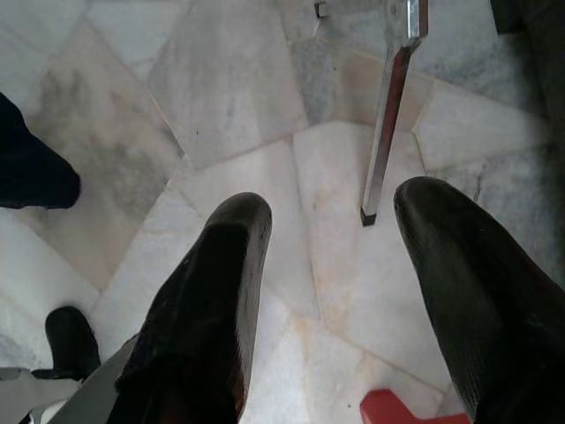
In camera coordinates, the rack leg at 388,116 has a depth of 43.4 cm.
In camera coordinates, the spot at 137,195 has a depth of 63.7 cm.
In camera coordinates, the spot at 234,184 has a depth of 64.3 cm.
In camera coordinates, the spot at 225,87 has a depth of 65.6 cm.
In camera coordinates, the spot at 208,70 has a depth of 65.7 cm.
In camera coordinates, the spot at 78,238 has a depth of 62.7 cm.
